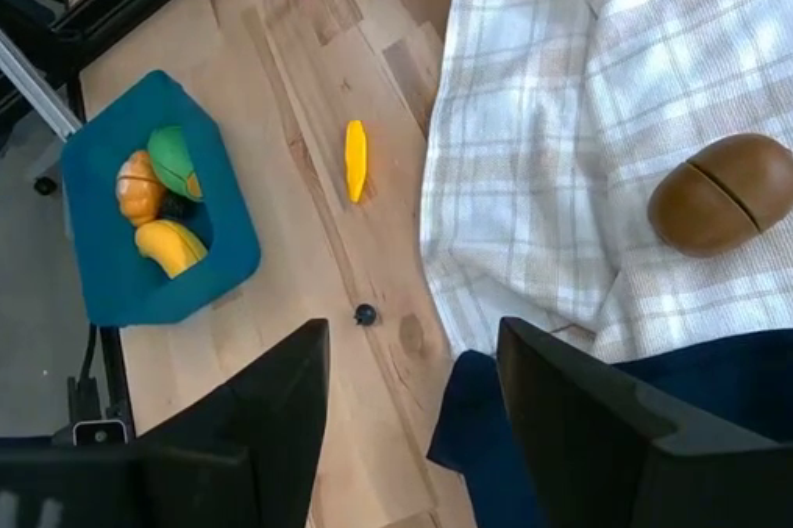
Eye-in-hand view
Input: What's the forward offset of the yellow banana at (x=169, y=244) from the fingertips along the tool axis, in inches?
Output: Something like 11.2 inches.
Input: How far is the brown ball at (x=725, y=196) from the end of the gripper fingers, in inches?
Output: Approximately 8.0 inches.
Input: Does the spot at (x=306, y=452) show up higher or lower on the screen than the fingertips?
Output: In the image, the spot at (x=306, y=452) appears lower than the fingertips.
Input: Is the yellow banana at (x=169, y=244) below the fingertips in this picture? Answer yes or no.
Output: No.
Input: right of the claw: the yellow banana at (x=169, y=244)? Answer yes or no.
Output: no
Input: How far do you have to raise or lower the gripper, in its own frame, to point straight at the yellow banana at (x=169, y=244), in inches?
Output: Shift 3.2 inches down.
